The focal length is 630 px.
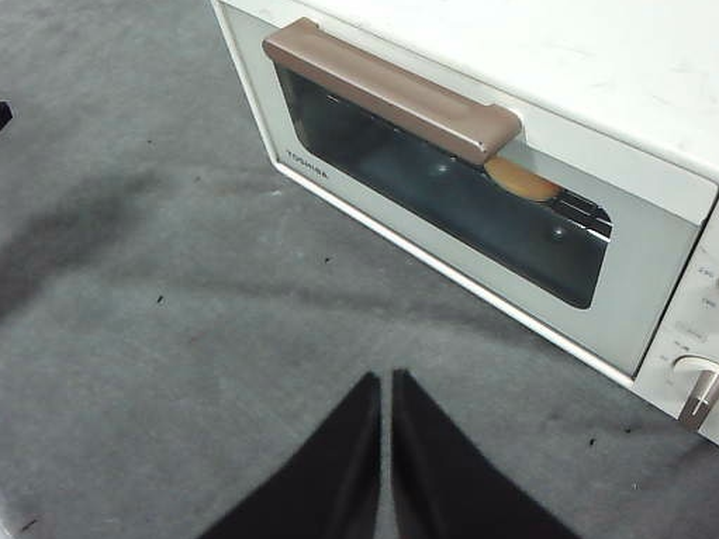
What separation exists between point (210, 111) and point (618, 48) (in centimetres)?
41.6

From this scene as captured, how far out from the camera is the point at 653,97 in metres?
0.237

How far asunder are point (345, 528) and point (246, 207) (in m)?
0.446

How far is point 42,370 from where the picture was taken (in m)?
0.450

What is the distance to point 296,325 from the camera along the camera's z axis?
17.44 inches

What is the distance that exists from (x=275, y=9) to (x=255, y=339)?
0.711 feet

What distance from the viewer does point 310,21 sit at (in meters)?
0.318

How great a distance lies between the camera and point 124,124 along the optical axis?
1.943ft

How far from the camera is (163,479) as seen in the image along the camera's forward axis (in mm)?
395

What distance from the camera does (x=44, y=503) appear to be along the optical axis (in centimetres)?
39.7

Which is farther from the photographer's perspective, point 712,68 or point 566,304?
point 566,304

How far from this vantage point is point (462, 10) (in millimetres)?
284

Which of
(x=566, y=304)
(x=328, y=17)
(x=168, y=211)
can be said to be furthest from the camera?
(x=168, y=211)

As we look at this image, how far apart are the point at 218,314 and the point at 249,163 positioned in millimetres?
148

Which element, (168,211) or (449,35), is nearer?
(449,35)

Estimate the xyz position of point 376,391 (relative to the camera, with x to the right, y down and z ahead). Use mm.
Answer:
(3, 22, 116)

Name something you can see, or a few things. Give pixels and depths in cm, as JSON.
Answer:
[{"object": "oven", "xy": [526, 31], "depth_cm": 26.9}, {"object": "bread", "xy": [525, 180], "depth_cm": 30.2}]

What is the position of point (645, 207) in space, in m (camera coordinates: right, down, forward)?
(0.116, -0.025, 0.253)
